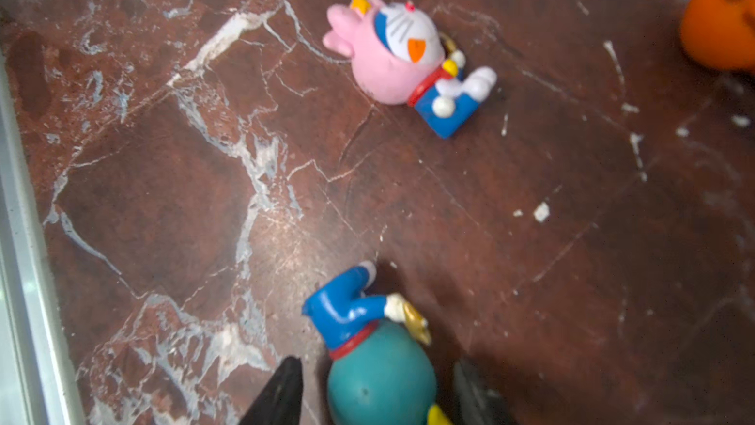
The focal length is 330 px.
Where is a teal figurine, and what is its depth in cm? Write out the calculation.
Pixel: (386, 412)
Opposite edges: (327, 384), (425, 352)
Size in pixels = √((425 - 327)² + (384 - 352)²) = 103 px
Real size ≈ 2.7 cm
Distance from the camera = focal length × real size / size in pixels = 330 × 2.7 / 103 = 8.7 cm
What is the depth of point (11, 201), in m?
0.154
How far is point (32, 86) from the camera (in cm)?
16.7
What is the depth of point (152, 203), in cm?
13.6
